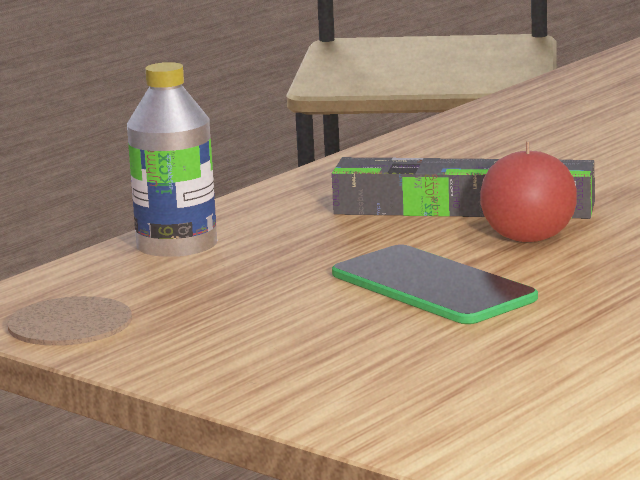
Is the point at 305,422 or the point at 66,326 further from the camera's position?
the point at 66,326

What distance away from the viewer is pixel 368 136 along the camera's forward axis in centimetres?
482.1

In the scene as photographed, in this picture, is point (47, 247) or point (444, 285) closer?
point (444, 285)

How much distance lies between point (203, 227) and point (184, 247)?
2.2 cm

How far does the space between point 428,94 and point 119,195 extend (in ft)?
4.19

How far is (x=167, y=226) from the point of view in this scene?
167.1 centimetres

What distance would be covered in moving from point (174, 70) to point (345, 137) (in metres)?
3.18

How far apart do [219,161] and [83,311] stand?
10.290 ft

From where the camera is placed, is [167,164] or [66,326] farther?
[167,164]

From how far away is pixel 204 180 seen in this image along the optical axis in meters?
1.67

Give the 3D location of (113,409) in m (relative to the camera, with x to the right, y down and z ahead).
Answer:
(-0.141, 0.116, 1.429)

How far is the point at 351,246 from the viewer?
168.2cm

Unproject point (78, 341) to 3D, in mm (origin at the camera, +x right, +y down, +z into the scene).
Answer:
(-174, 73, 1504)

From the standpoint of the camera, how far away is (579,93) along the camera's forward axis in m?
2.10

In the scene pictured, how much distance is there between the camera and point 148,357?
1474 millimetres

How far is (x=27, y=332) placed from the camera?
59.86 inches

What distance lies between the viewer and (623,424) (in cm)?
132.6

